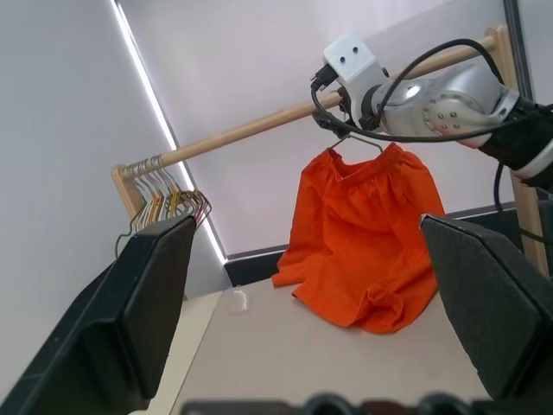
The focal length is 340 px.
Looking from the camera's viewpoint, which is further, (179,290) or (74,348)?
(179,290)

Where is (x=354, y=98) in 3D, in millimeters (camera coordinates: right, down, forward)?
(88, -125, 390)

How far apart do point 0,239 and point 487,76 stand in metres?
0.849

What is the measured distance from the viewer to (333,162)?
652mm

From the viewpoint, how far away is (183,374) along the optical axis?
1.719 ft

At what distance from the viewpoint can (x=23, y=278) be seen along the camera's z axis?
69.5 cm

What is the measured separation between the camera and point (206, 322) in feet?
2.151

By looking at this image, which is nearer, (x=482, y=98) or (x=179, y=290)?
(x=179, y=290)

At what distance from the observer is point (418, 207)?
552 millimetres

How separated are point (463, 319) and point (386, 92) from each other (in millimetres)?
319

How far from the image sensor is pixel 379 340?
443 mm

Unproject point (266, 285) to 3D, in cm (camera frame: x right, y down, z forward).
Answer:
(-2.2, 15.9, 70.2)

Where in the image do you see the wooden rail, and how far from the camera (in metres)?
(260,130), 0.699 metres

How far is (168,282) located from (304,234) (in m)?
0.703

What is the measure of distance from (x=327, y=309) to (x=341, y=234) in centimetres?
19.8

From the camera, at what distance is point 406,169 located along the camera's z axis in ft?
1.787

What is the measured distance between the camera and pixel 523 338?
0.211ft

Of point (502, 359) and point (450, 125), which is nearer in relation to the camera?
point (502, 359)
